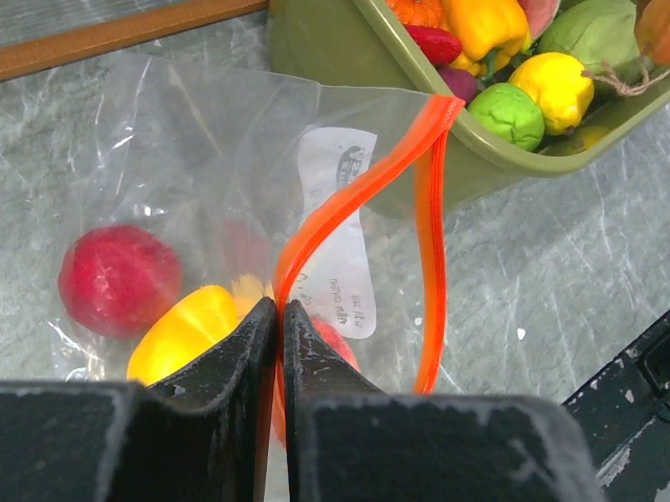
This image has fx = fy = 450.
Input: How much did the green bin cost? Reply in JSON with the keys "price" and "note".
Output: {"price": null, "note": "The price can't be told from the photo."}
Input: Give me the range from the camera to pixel [110, 369]. Reply in plain English.
Output: 303 mm, roughly.
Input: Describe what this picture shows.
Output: A dark gripper is at an orange-edged clear plastic bag holding red and yellow produce-like items, next to a green bin filled with colorful fruit and vegetables on a gray surface.
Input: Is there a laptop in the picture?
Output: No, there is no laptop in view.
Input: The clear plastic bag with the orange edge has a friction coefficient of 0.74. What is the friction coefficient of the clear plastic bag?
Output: It is 0.74.
